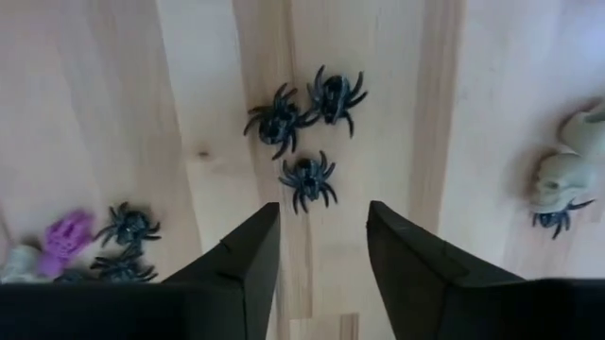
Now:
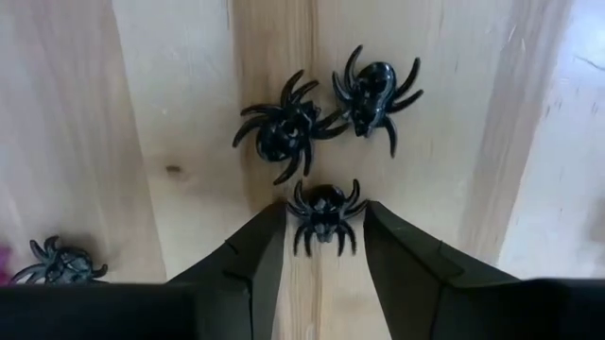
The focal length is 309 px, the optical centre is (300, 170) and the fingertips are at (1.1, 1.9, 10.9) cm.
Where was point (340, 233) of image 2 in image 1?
[323, 190]
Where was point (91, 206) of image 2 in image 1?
[149, 182]
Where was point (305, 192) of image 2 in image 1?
[294, 165]
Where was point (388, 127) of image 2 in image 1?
[348, 118]
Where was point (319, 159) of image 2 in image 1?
[302, 140]
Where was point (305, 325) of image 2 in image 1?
[301, 269]
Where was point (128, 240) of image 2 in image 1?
[173, 206]
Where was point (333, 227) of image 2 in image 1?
[317, 188]
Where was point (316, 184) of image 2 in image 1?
[299, 159]
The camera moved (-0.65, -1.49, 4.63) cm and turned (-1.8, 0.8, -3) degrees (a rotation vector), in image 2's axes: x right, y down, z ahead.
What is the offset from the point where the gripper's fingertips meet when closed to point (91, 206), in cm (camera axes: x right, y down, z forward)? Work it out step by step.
Match in image 1: (149, 182)
Lens distortion: small
Corrected for the turn = (149, 182) rotated by (1.8, -0.8, 3) degrees = (143, 164)
Disparity in x = 143 - 91 = 52 px
Pixels from centre = 143 - 300 = -157 px
Depth = (focal length * move right - pixels from centre * move ahead) / disparity = (309 * (-0.65) - (-157) * 4.63) / 52 = (-200.85 - (-726.91)) / 52 = 526.06 / 52 = 10.1 cm
Right of the camera = (x - centre x) * depth / focal length = (91 - 300) * 10.1 / 309 = -6.8 cm
Down from the camera = (y - centre y) * depth / focal length = (206 - 170) * 10.1 / 309 = 1.2 cm
From the fingertips = (right, down, depth) - fingertips = (-6.8, 1.2, 10.1) - (1.1, 1.9, 10.9) = (-7.9, -0.7, -0.8) cm
Would the fingertips close on that exact spot? no
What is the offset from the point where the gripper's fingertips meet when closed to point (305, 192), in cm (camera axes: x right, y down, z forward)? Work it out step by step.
Match in image 1: (294, 165)
Lens distortion: small
Corrected for the turn = (294, 165) rotated by (1.8, -0.8, 3) degrees = (290, 155)
Disparity in y = 155 - 192 = -37 px
Pixels from centre = 155 - 170 = -15 px
Depth = (focal length * move down - pixels from centre * move ahead) / disparity = (309 * (-1.49) - (-15) * 4.63) / (-37) = (-460.41 - (-69.45)) / (-37) = -390.96 / (-37) = 10.6 cm
Right of the camera = (x - centre x) * depth / focal length = (305 - 300) * 10.6 / 309 = 0.2 cm
Down from the camera = (y - centre y) * depth / focal length = (192 - 170) * 10.6 / 309 = 0.8 cm
From the fingertips = (right, down, depth) - fingertips = (0.2, 0.8, 10.6) - (1.1, 1.9, 10.9) = (-0.9, -1.1, -0.3) cm
Would the fingertips close on that exact spot? maybe
